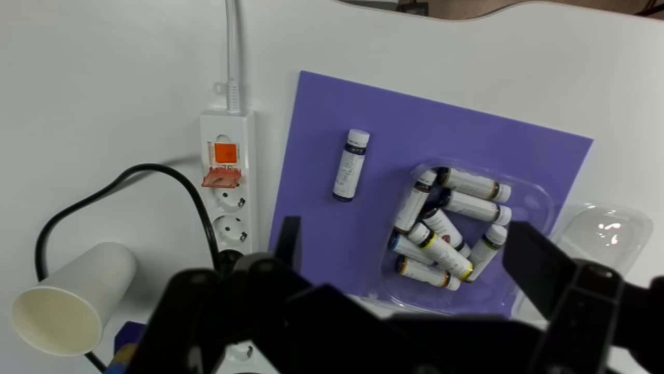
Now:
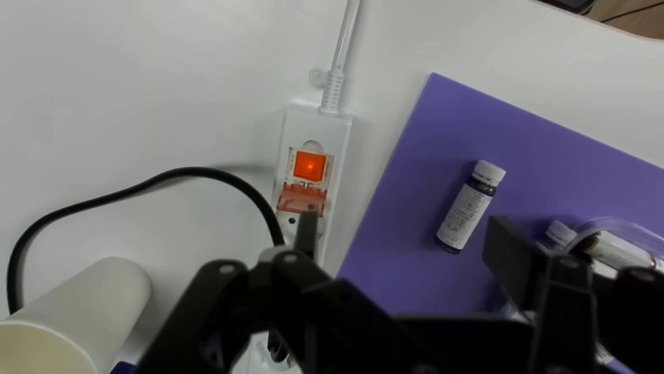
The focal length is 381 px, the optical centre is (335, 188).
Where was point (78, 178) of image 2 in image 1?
[69, 187]
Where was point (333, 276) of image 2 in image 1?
[269, 232]
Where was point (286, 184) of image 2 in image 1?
[212, 168]
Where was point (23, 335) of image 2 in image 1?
[47, 296]
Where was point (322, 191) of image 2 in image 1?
[238, 170]
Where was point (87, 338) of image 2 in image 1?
[90, 292]
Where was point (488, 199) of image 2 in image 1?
[361, 157]
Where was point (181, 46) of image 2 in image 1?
[120, 81]
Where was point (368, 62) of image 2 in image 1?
[255, 71]
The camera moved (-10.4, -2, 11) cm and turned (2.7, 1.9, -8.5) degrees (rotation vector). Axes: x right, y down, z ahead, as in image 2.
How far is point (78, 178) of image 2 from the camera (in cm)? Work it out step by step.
In image 1: (69, 187)
Lens distortion: small
Corrected for the turn = (69, 187) rotated by (-2.7, -1.9, 8.5) degrees = (52, 164)
Shift in x = 52 − 78 = -26 px
Pixels from centre = 52 − 335 = -283 px
Depth = (focal length × move right − pixels from centre × move ahead) ÷ shift = (381 × (-10.4) − (-283) × 11) ÷ (-26) = (-3962.4 − (-3113)) ÷ (-26) = -849.4 ÷ (-26) = 32.7 cm
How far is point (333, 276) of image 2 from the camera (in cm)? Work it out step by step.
In image 1: (269, 232)
Lens distortion: small
Corrected for the turn = (269, 232) rotated by (-2.7, -1.9, 8.5) degrees = (248, 239)
Shift in x = 248 − 333 = -85 px
Pixels from centre = 248 − 335 = -87 px
Depth = (focal length × move right − pixels from centre × move ahead) ÷ shift = (381 × (-10.4) − (-87) × 11) ÷ (-85) = (-3962.4 − (-957)) ÷ (-85) = -3005.4 ÷ (-85) = 35.4 cm
